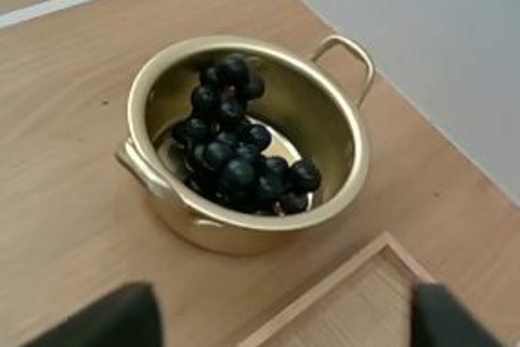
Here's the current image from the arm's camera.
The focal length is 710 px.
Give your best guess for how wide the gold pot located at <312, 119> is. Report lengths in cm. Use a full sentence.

Measured across, the gold pot located at <312, 119> comes to 16.5 cm.

